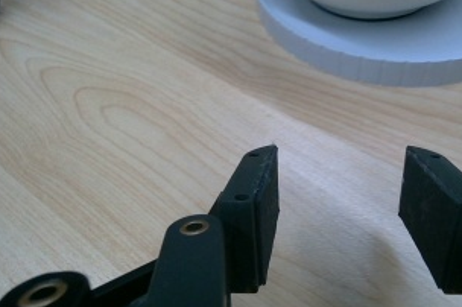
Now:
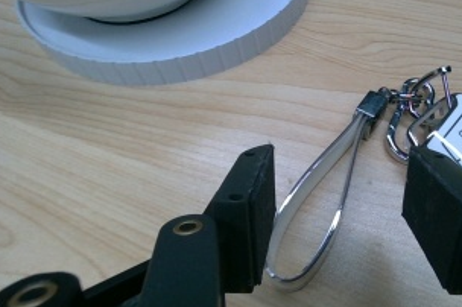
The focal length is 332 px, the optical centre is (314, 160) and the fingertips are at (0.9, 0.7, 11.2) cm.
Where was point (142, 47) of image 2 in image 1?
[369, 45]
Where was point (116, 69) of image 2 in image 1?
[341, 59]
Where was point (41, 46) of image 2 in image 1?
[272, 26]
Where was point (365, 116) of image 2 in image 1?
out of view
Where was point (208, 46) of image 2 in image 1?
[440, 58]
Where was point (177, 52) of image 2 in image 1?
[407, 57]
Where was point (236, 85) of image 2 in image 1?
out of view
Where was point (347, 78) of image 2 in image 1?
out of view
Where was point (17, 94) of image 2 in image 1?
[251, 74]
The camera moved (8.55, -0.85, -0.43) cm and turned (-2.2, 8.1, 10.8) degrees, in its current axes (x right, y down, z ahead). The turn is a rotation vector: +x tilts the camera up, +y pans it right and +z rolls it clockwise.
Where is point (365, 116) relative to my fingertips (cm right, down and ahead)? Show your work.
Same point in image 1: out of view, so can't triangulate
Depth by eye ≈ 14.9 cm
Right of the camera = (x − centre x) × depth / focal length = (365 − 314) × 14.9 / 332 = 2.3 cm
Down from the camera = (y − centre y) × depth / focal length = (116 − 160) × 14.9 / 332 = -2.0 cm
From the fingertips = (right, down, depth) − fingertips = (2.3, -2.0, 14.9) − (0.9, 0.7, 11.2) = (1.4, -2.7, 3.7) cm
Between the fingers? no
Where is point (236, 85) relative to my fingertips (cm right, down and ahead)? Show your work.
Same point in image 1: out of view, so can't triangulate
Depth by eye ≈ 16.6 cm
Right of the camera = (x − centre x) × depth / focal length = (236 − 314) × 16.6 / 332 = -3.9 cm
Down from the camera = (y − centre y) × depth / focal length = (85 − 160) × 16.6 / 332 = -3.8 cm
From the fingertips = (right, down, depth) − fingertips = (-3.9, -3.8, 16.6) − (0.9, 0.7, 11.2) = (-4.8, -4.5, 5.4) cm
Between the fingers? no
